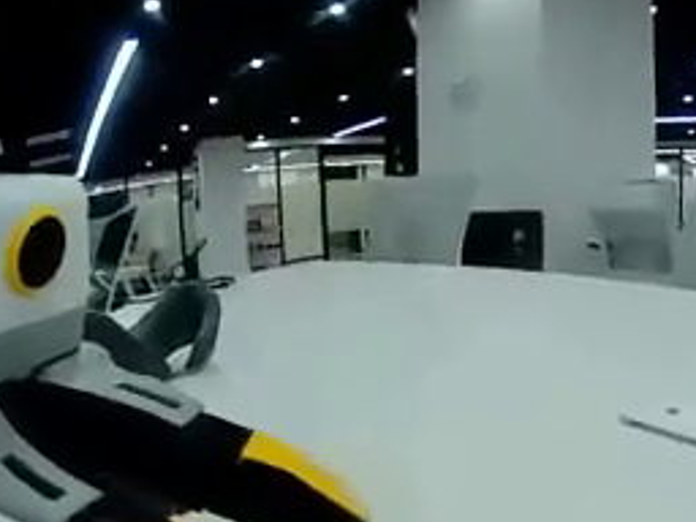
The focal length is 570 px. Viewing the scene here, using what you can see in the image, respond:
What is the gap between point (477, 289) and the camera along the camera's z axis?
98.5 cm

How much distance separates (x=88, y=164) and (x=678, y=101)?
645.1 cm

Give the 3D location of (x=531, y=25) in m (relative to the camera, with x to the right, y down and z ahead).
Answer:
(0.825, -1.268, 2.703)

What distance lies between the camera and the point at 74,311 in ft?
0.638

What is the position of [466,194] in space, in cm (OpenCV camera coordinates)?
(30.6, -18.4, 152.3)

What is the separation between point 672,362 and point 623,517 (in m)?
0.287

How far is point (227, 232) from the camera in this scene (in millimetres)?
6618

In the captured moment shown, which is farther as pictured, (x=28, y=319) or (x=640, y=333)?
(x=640, y=333)

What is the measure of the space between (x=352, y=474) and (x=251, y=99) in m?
6.275

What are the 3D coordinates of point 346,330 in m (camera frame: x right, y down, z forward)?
(-0.001, 0.086, 0.711)

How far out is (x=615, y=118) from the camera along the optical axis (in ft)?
9.664

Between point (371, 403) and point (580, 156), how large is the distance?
277.3 cm

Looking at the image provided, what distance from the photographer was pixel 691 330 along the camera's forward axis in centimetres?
57.7

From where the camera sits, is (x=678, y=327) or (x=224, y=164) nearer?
(x=678, y=327)

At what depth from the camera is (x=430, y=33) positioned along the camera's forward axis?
10.941 feet

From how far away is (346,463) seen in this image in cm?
31.7

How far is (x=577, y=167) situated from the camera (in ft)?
9.287

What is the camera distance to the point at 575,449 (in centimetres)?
29.2

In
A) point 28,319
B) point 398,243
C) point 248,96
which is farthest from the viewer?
point 248,96

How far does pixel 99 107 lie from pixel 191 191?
166.2 cm

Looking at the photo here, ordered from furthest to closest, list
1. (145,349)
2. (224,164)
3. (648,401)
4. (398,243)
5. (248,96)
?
1. (224,164)
2. (248,96)
3. (398,243)
4. (145,349)
5. (648,401)

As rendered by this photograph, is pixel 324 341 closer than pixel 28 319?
No

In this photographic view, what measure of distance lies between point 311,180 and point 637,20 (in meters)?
3.941
